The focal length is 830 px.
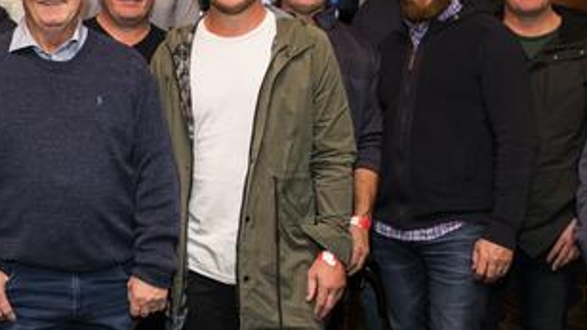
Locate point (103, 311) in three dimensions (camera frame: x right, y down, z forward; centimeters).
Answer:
(-46, 36, 196)

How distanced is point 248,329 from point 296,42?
73 cm

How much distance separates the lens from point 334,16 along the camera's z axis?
2.74 metres

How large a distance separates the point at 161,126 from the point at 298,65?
38cm

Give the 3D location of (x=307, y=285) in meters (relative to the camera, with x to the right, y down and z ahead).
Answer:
(0.03, 0.31, 2.16)

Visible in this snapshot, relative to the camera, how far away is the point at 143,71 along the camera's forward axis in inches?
79.3

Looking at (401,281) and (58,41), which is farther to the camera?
(401,281)

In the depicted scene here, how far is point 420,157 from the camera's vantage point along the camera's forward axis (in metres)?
2.47

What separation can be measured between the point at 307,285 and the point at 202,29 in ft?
2.38

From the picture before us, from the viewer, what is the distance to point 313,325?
2143mm

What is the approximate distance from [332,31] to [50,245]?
121 cm

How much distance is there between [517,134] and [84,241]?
126 cm

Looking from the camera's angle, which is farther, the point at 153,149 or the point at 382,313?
the point at 382,313

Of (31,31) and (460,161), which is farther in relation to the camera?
(460,161)

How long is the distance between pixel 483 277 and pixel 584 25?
99 centimetres

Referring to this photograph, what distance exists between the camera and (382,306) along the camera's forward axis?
298 cm

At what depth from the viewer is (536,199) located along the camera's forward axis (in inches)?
109

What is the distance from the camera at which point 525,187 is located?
2453mm

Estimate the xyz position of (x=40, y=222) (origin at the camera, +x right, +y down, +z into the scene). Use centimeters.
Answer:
(-58, 13, 186)

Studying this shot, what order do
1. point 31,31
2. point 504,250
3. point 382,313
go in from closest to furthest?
point 31,31
point 504,250
point 382,313

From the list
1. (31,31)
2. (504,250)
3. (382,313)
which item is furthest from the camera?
(382,313)

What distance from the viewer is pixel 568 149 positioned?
2781 millimetres

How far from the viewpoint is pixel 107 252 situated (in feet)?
6.30
